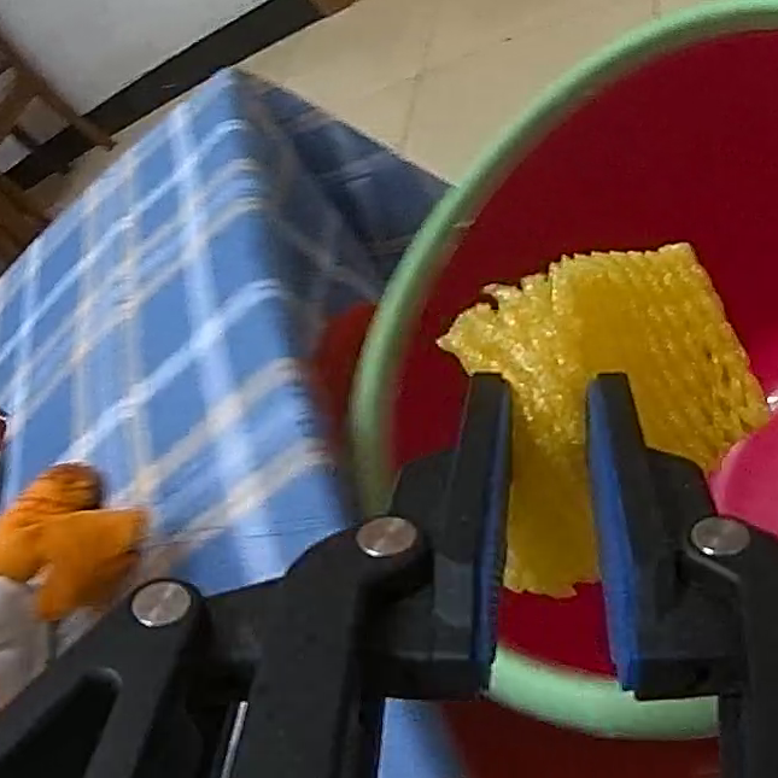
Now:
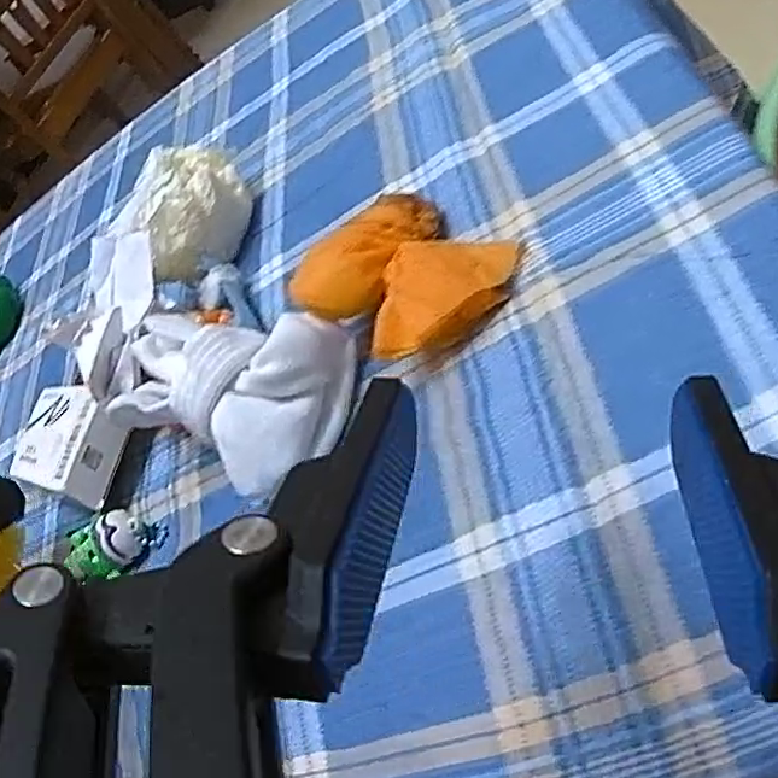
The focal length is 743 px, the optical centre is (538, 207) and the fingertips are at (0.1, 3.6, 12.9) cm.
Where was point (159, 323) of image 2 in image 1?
out of view
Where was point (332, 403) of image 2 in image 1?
[32, 650]
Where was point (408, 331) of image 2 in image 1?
[60, 596]
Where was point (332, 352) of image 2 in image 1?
[20, 610]
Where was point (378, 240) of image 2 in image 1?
[35, 516]
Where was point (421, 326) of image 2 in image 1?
[69, 591]
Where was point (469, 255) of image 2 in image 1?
[102, 524]
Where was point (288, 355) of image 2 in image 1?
out of view
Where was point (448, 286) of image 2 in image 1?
[84, 556]
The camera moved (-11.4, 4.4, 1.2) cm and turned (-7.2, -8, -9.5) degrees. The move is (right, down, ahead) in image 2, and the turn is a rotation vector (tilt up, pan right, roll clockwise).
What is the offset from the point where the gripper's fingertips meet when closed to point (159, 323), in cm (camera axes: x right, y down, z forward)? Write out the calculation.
Same point in image 1: out of view, so can't triangulate
Depth by eye ≈ 22.7 cm
Right of the camera ≈ -12.9 cm
Down from the camera ≈ 3.9 cm
From the fingertips = (right, down, depth) - fingertips = (-12.9, 3.9, 22.7) - (0.1, 3.6, 12.9) = (-13.0, 0.3, 9.8) cm
Is that point where the fingertips would close? no
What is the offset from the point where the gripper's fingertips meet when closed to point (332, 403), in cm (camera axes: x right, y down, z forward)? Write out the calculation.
Same point in image 1: (32, 650)
Lens distortion: too large to triangulate
Depth by eye ≈ 22.1 cm
Right of the camera ≈ -6.5 cm
Down from the camera ≈ 6.1 cm
From the fingertips = (right, down, depth) - fingertips = (-6.5, 6.1, 22.1) - (0.1, 3.6, 12.9) = (-6.6, 2.5, 9.2) cm
Is that point where the fingertips would close? no
